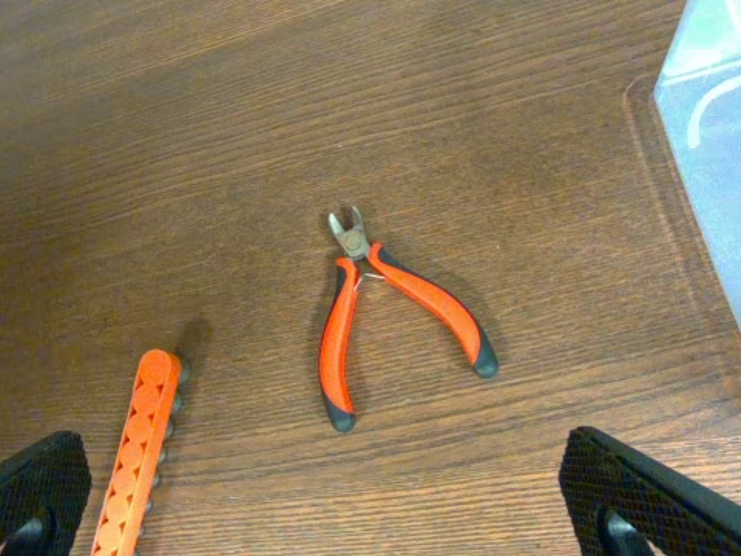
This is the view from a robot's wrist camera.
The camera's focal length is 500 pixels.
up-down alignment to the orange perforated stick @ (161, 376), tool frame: 8.2 cm down
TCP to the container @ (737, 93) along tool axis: 9.7 cm
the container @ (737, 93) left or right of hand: right
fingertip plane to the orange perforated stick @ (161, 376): 13.4 cm
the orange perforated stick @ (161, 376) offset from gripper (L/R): 8.4 cm left
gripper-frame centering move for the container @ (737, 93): 13.1 cm right and 5.6 cm up
